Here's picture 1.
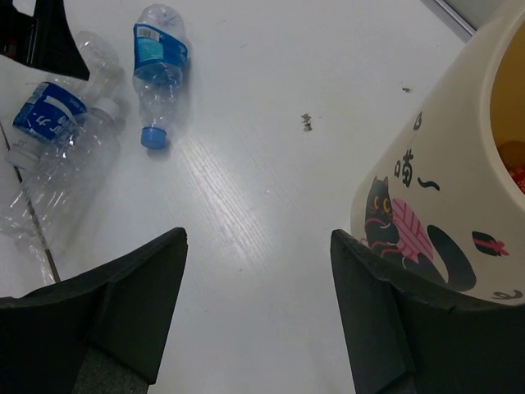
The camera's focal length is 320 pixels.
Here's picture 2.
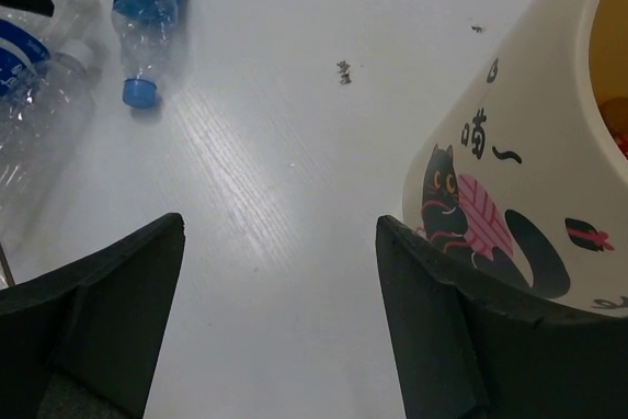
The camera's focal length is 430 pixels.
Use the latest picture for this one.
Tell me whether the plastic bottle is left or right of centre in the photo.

Left.

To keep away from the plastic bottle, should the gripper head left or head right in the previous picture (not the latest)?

Right.

